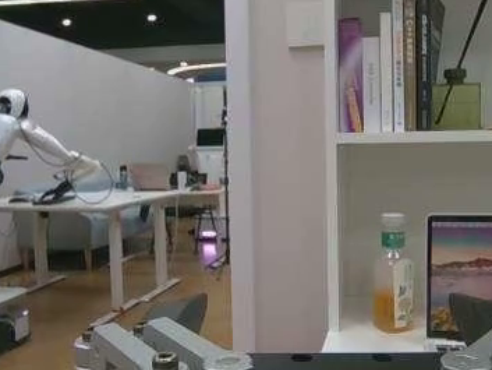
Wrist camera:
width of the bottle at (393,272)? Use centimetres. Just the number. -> 6.4
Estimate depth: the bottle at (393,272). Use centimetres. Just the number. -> 92.9
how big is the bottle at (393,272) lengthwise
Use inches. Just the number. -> 7.9
